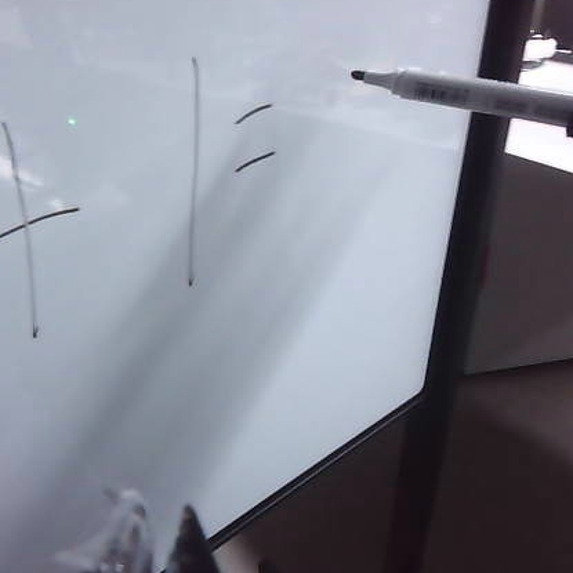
The gripper's remaining advance to be level with the pen near column 488, row 97 is 9.2 inches.
The pen near column 488, row 97 lies to the gripper's right.
